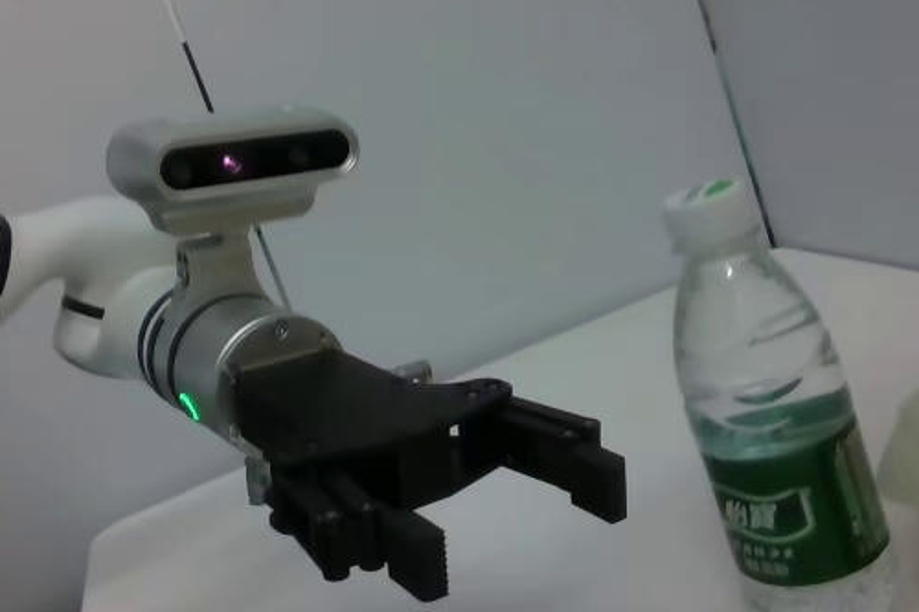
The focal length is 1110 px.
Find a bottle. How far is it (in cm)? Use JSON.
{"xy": [765, 394], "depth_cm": 40.1}
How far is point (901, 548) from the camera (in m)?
0.468
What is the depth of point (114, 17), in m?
0.792
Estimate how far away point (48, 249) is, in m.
0.521
